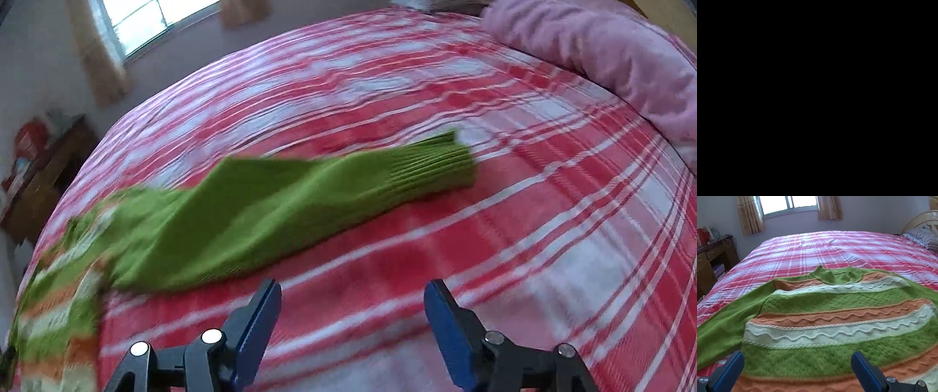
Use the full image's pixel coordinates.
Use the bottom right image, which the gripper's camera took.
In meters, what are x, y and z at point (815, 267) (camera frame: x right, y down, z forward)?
(-0.005, -0.085, 0.408)

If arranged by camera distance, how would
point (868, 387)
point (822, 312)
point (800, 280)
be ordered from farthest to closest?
point (800, 280) > point (822, 312) > point (868, 387)

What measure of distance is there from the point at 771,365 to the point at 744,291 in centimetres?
24.1

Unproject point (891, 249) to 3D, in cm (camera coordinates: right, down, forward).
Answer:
(42.8, -27.1, 61.9)

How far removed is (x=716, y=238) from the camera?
1536 mm

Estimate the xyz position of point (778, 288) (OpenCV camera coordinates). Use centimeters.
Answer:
(-9.2, -1.5, 30.0)

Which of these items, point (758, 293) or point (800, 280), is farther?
point (800, 280)

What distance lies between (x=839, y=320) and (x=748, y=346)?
0.495 feet

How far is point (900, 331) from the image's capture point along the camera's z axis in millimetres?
176

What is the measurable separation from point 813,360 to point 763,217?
2232 millimetres

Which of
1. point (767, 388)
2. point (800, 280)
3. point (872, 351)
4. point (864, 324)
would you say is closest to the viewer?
point (767, 388)

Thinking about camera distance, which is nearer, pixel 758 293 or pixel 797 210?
pixel 758 293

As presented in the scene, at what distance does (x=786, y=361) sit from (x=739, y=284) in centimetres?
31.1

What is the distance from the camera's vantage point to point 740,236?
1.760m

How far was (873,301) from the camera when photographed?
0.248 metres

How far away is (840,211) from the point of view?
170.3cm

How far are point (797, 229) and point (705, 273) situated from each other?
1.496 m

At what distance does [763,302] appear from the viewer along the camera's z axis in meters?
0.236

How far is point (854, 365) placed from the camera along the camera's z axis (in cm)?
9.7

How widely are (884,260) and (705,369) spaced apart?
0.628 meters

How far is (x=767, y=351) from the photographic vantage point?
0.161 m

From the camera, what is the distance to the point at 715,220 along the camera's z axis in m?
1.464

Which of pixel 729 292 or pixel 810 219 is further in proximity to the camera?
pixel 810 219
